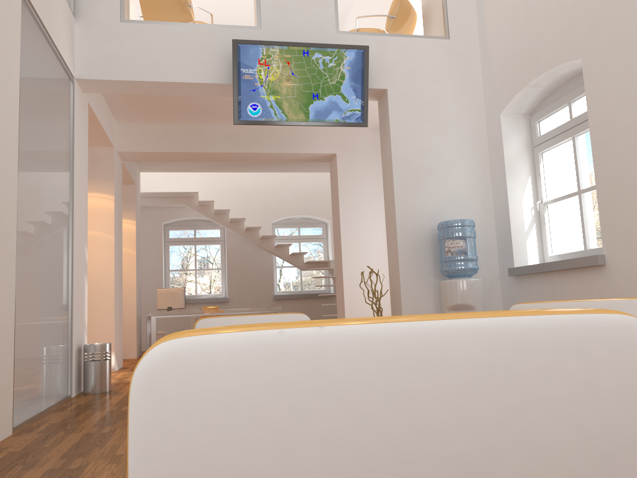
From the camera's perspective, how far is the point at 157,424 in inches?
32.7

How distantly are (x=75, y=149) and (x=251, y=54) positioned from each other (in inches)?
75.8

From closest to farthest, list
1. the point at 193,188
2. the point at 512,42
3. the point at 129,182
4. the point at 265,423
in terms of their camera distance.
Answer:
the point at 265,423 → the point at 512,42 → the point at 129,182 → the point at 193,188

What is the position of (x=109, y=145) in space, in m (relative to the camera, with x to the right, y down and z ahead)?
(-2.81, -1.26, 7.41)

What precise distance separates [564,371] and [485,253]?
5158 mm

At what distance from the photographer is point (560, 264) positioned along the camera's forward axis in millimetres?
4773

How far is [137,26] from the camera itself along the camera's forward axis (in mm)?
5499

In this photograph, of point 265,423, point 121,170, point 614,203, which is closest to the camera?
point 265,423

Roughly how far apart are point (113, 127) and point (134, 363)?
11.5 ft

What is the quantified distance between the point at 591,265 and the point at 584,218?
0.84 meters

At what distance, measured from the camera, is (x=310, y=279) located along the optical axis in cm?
1412

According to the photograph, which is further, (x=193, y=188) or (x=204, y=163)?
(x=193, y=188)

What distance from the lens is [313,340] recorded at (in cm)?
88

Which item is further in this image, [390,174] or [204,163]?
[204,163]

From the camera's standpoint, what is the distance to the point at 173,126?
7.90 meters

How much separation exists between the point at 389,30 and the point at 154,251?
7282 millimetres

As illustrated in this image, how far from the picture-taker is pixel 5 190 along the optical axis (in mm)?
3411

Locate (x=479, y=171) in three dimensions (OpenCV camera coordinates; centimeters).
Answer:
(175, -74, 602)

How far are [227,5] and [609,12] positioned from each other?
3579mm

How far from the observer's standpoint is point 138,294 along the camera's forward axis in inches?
382

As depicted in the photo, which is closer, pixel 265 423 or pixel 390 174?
pixel 265 423

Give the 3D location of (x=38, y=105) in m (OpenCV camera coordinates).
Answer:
(-2.13, -1.02, 4.21)

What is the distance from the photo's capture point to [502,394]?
2.98 feet
